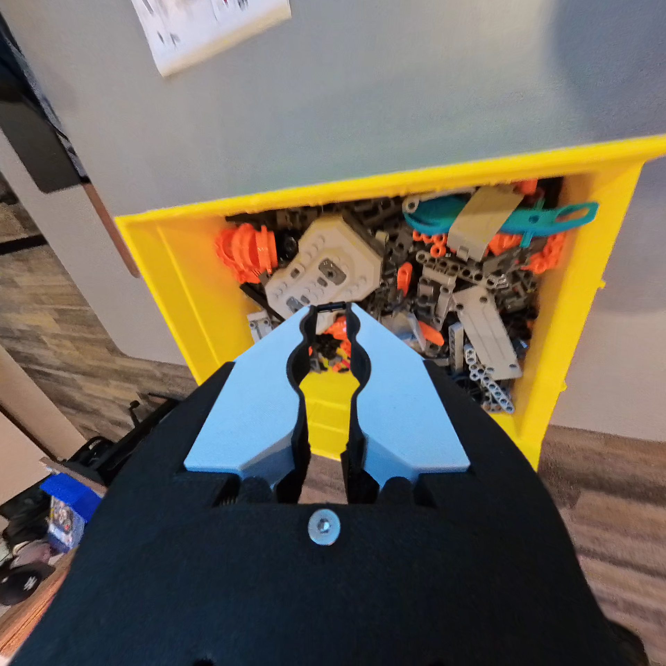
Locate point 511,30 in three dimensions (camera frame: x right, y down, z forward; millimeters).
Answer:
(95, -161, 149)

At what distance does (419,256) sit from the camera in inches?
7.91

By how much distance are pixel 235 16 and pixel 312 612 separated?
30.2 cm

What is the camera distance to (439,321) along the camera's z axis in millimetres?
218

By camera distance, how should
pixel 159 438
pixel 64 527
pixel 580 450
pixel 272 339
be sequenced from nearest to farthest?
pixel 159 438 → pixel 272 339 → pixel 580 450 → pixel 64 527

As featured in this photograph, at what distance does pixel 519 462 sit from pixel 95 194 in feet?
1.53

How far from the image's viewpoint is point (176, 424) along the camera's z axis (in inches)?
2.91

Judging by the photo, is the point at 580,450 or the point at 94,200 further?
the point at 580,450

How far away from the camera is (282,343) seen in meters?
0.10

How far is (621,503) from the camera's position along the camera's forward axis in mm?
1115

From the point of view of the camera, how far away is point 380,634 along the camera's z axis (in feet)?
0.13

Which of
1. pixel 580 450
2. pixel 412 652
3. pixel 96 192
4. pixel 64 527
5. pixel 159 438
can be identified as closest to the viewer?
pixel 412 652

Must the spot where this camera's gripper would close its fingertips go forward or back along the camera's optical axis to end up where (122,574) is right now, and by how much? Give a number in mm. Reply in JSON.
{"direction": "back", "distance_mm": 108}

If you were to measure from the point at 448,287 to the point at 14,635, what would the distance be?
3.60 meters

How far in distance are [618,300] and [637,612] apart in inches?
90.55

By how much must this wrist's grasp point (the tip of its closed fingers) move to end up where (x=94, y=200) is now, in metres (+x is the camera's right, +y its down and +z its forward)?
(-0.289, -0.147, 0.187)

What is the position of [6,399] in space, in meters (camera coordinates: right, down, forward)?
(-4.916, 1.006, 4.210)

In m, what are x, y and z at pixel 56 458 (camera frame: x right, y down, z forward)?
(-4.859, 2.211, 4.914)

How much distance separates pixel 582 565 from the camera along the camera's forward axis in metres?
1.38

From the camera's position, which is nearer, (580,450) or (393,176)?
(393,176)

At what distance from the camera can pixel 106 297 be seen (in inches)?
17.60

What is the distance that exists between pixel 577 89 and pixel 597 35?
0.067ft

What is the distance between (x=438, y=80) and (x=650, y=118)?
4.44 inches

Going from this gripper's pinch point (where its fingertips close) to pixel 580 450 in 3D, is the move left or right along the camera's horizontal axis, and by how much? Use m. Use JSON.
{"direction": "right", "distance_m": 0.943}

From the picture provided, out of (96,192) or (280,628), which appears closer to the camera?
(280,628)

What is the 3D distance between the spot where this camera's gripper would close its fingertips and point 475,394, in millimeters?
168

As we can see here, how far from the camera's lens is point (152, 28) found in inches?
8.37
